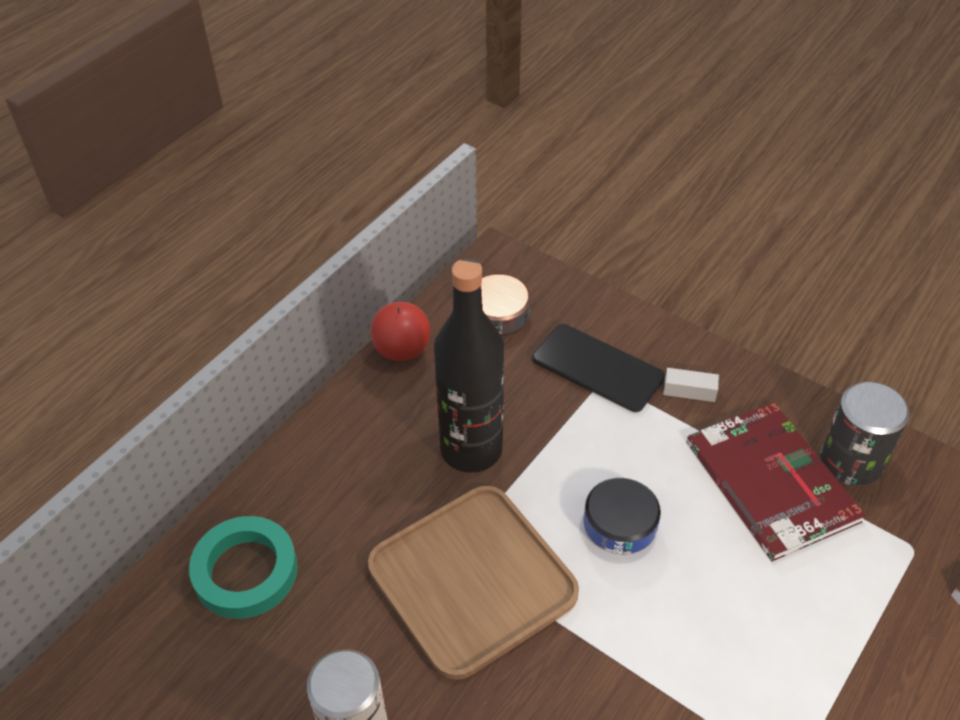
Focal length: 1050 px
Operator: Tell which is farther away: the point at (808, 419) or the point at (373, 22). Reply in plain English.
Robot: Out of the point at (808, 419) and the point at (373, 22), the one further from the camera is the point at (373, 22).
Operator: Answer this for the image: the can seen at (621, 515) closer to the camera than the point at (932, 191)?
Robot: yes
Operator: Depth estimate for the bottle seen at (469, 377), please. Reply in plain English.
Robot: Looking through the camera, the bottle seen at (469, 377) is about 1.12 m away.
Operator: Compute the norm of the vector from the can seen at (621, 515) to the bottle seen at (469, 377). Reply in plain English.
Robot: The 3D distance between the can seen at (621, 515) and the bottle seen at (469, 377) comes to 0.23 m.
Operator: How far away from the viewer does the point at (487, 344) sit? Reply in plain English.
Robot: In camera coordinates, the point at (487, 344) has a depth of 1.11 m.
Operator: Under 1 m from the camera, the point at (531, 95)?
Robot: no
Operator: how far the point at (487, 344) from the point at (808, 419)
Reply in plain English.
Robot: The distance from the point at (487, 344) to the point at (808, 419) is 0.45 m.
